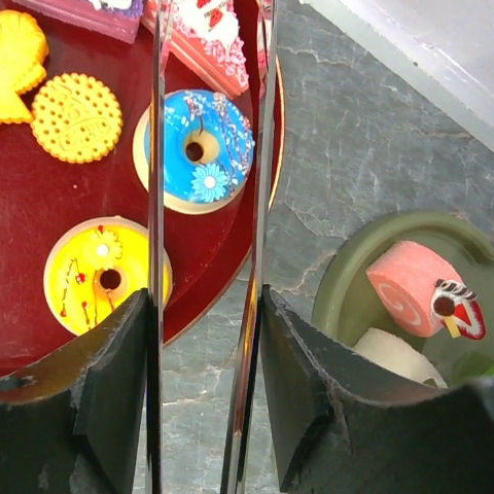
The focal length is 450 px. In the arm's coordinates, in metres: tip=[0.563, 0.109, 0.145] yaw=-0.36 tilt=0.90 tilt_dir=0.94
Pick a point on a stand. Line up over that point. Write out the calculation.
Stand: pixel (337, 273)
Where the gripper would land: (151, 274)
Gap right in the picture ≈ 0.130 m
Gap up in the picture ≈ -0.005 m
Picture right, in the arm's axes = (cos(yaw), sin(yaw)) = (cos(-0.36), sin(-0.36)) = (0.936, -0.352)
Picture up, in the arm's axes = (-sin(yaw), cos(yaw)) = (0.352, 0.936)
Move = gap right × picture right + gap up × picture up = 0.130 × (0.936, -0.352) + (-0.005) × (0.352, 0.936) = (0.120, -0.050) m
Target = tip + move = (0.563, 0.109) + (0.120, -0.050) = (0.683, 0.059) m
Distance to move = √(0.120² + (-0.050)²) = 0.130 m
Lined up to begin with (within 0.02 m)? 0.130 ≥ 0.02, so no
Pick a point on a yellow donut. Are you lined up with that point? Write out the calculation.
Yellow donut: pixel (85, 278)
Where the gripper would land: (151, 274)
Gap right in the picture ≈ -0.033 m
Gap up in the picture ≈ -0.002 m
Picture right, in the arm's axes = (cos(yaw), sin(yaw)) = (cos(-0.36), sin(-0.36)) = (0.936, -0.352)
Picture up, in the arm's axes = (-sin(yaw), cos(yaw)) = (0.352, 0.936)
Move = gap right × picture right + gap up × picture up = -0.033 × (0.936, -0.352) + (-0.002) × (0.352, 0.936) = (-0.032, 0.010) m
Target = tip + move = (0.563, 0.109) + (-0.032, 0.010) = (0.531, 0.119) m
Distance to move = √((-0.032)² + 0.010²) = 0.034 m
Lined up (within 0.02 m)? 0.034 ≥ 0.02, so no
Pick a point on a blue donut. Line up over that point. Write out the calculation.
Blue donut: pixel (218, 155)
Where the gripper would land: (151, 274)
Gap right in the picture ≈ 0.036 m
Gap up in the picture ≈ 0.063 m
Picture right, in the arm's axes = (cos(yaw), sin(yaw)) = (cos(-0.36), sin(-0.36)) = (0.936, -0.352)
Picture up, in the arm's axes = (-sin(yaw), cos(yaw)) = (0.352, 0.936)
Move = gap right × picture right + gap up × picture up = 0.036 × (0.936, -0.352) + 0.063 × (0.352, 0.936) = (0.056, 0.046) m
Target = tip + move = (0.563, 0.109) + (0.056, 0.046) = (0.619, 0.155) m
Distance to move = √(0.056² + 0.046²) = 0.072 m
Lined up to begin with (within 0.02 m)? 0.072 ≥ 0.02, so no
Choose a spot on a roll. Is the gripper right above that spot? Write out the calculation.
Roll: pixel (413, 284)
Where the gripper would land: (151, 274)
Gap right in the picture ≈ 0.163 m
Gap up in the picture ≈ -0.011 m
Picture right, in the arm's axes = (cos(yaw), sin(yaw)) = (cos(-0.36), sin(-0.36)) = (0.936, -0.352)
Picture up, in the arm's axes = (-sin(yaw), cos(yaw)) = (0.352, 0.936)
Move = gap right × picture right + gap up × picture up = 0.163 × (0.936, -0.352) + (-0.011) × (0.352, 0.936) = (0.149, -0.068) m
Target = tip + move = (0.563, 0.109) + (0.149, -0.068) = (0.712, 0.041) m
Distance to move = √(0.149² + (-0.068)²) = 0.164 m
Lined up (within 0.02 m)? 0.164 ≥ 0.02, so no
